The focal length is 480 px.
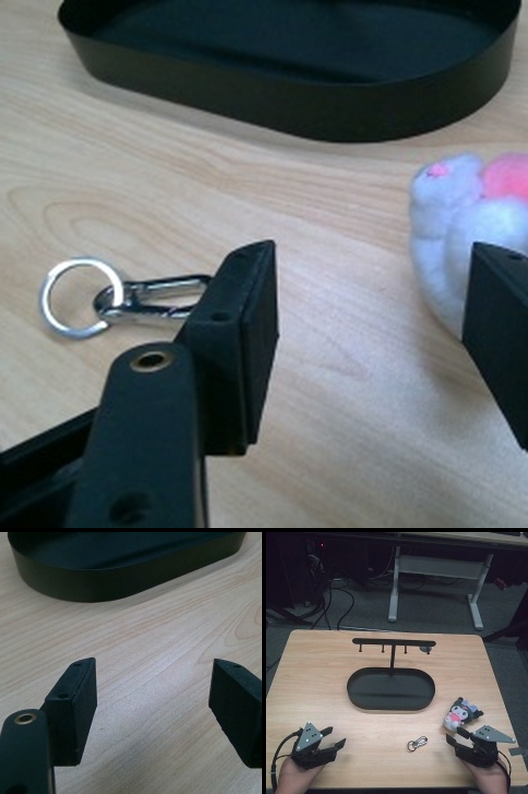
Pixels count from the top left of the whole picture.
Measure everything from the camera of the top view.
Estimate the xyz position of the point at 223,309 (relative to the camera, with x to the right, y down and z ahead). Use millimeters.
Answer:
(-6, 7, 78)

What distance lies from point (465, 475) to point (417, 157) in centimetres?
13.6

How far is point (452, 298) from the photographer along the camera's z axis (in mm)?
122

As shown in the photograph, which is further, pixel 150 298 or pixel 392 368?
pixel 150 298

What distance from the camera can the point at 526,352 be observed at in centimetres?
7.2

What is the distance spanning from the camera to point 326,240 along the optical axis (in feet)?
0.61

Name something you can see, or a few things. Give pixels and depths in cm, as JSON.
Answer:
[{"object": "key clip", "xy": [124, 298], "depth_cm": 18.1}]

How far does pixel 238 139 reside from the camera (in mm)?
245

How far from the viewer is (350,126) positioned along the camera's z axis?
0.706ft

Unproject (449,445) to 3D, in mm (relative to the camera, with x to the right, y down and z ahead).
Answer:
(51, 50, 126)

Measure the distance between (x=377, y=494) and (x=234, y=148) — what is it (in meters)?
0.17

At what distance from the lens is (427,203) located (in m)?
0.14

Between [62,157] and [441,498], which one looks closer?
[441,498]

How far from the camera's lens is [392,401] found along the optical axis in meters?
0.14

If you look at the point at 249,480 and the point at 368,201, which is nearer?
the point at 249,480

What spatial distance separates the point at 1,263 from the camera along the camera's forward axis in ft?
0.73

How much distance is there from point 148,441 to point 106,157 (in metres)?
0.23

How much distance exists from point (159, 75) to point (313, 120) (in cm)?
10.2
